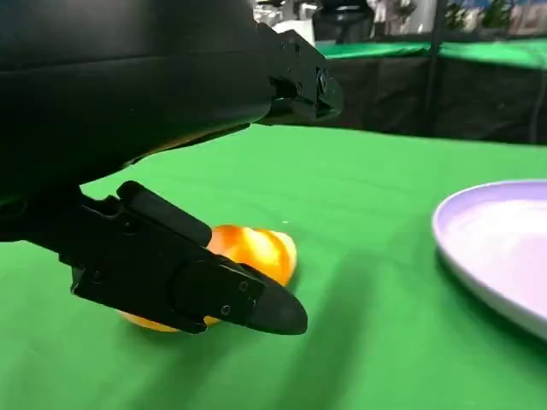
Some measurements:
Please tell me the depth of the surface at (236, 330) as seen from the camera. About 180 mm.
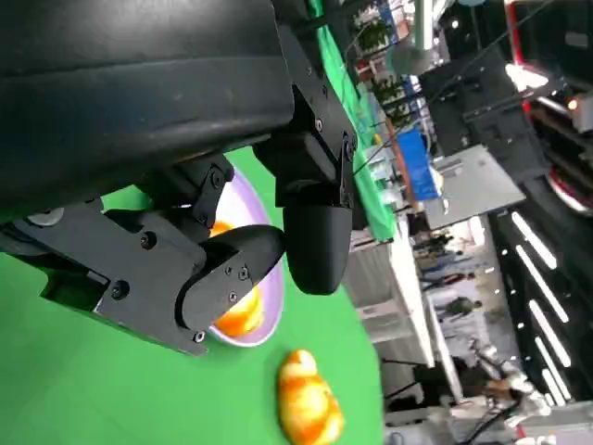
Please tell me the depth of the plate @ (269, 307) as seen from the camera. About 400 mm.
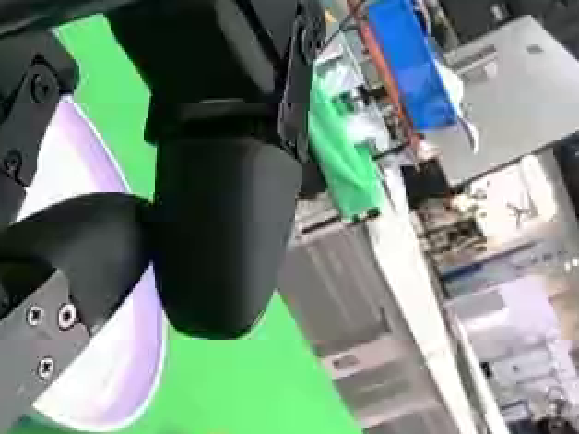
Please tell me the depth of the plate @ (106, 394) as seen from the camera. About 347 mm.
